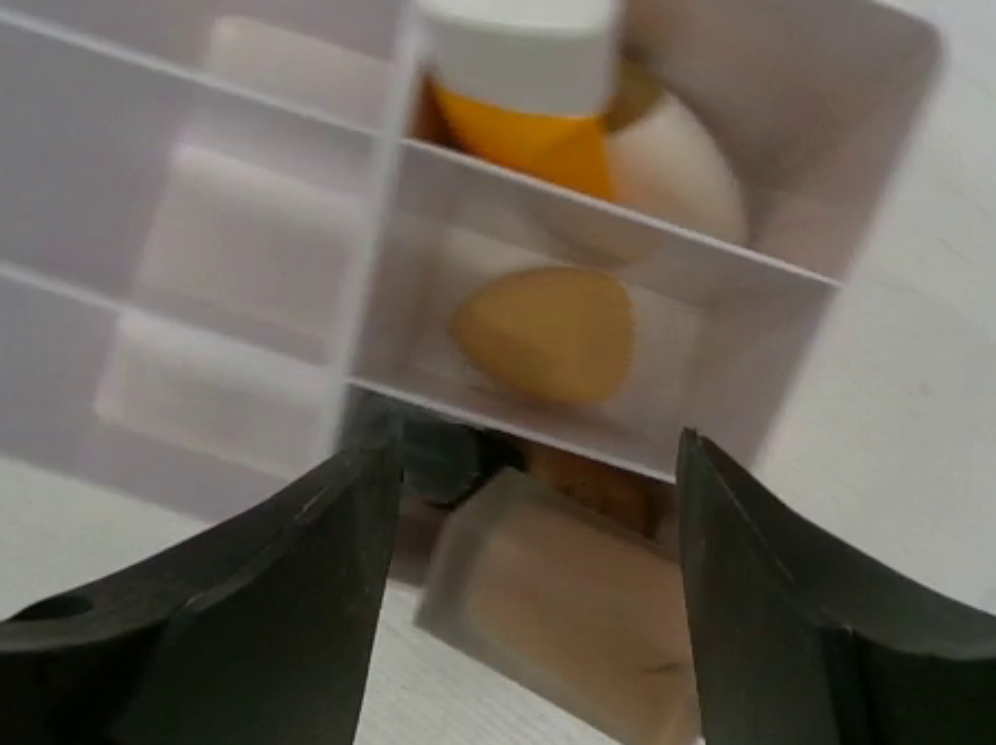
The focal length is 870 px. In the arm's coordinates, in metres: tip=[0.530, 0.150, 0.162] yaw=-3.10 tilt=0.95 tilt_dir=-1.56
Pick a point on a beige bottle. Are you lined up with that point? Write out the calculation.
Beige bottle: at (551, 621)
Where the gripper would land if it went straight down: (535, 442)
Error right in the picture: about 0.004 m
Error up in the picture: about -0.039 m
Picture right, in the arm's axes = (cos(yaw), sin(yaw)) = (cos(-3.10), sin(-3.10)) = (-0.999, -0.042)
Picture up, in the arm's axes = (-sin(yaw), cos(yaw)) = (0.042, -0.999)
Move = error right * picture right + error up * picture up = 0.004 * (-0.999, -0.042) + (-0.039) * (0.042, -0.999) = (-0.006, 0.039) m
Goal = tip + move = (0.530, 0.150) + (-0.006, 0.039) = (0.524, 0.189) m
Length of the move = sqrt((-0.006)^2 + 0.039^2) = 0.039 m
Lined up (within 0.02 m)? 0.039 >= 0.02, so no
